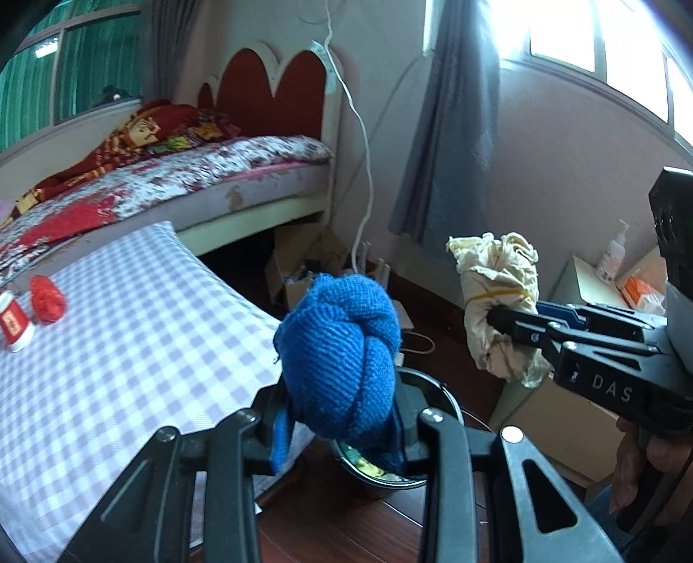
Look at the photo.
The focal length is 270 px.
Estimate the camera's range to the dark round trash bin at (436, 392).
~46.2 centimetres
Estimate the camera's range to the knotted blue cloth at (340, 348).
~8.2 centimetres
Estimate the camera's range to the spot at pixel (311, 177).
~95.9 centimetres
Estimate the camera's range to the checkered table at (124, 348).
~22.8 centimetres
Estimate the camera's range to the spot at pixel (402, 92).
~75.2 centimetres
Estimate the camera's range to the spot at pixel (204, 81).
~135.0 centimetres
